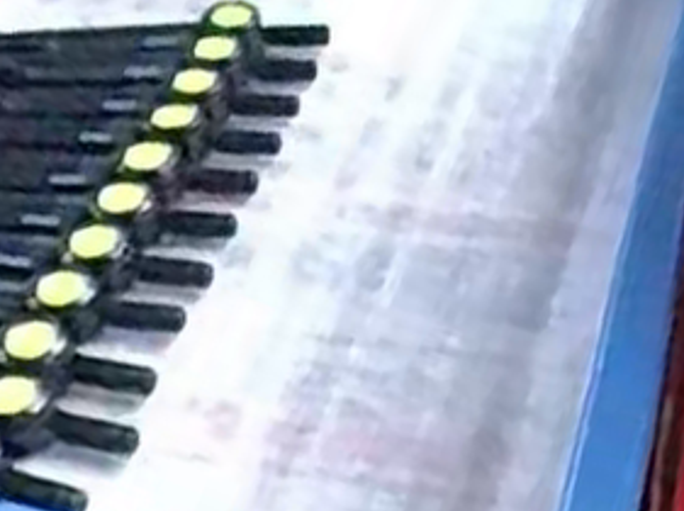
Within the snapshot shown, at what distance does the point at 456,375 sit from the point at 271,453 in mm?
54

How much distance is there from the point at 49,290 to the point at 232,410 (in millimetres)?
69

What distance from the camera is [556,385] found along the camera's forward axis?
41.7 centimetres

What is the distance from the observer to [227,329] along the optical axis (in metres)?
0.451

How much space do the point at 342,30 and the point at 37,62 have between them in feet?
0.350

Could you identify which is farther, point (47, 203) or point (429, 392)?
point (47, 203)

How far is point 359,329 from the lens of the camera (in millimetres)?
447

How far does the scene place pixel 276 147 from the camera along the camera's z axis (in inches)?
20.23

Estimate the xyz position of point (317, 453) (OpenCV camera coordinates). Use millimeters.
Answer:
(-6, 50, 411)

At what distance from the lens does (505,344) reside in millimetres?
433

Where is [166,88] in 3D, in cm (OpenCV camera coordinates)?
(-5.8, -5.5, 53.7)

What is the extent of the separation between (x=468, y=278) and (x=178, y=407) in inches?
3.62

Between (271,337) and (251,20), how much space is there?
0.159 meters

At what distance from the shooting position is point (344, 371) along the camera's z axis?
43.5 centimetres

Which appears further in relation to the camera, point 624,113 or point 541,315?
point 624,113

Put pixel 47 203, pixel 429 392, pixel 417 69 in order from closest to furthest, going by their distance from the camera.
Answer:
pixel 429 392
pixel 47 203
pixel 417 69

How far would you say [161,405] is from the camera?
1.402ft

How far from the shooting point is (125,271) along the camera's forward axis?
462mm

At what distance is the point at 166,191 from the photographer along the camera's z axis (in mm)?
492

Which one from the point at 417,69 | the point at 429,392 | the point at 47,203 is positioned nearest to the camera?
the point at 429,392

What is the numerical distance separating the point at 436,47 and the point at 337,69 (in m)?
0.036

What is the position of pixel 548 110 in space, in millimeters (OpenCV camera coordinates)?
(66, -46, 512)
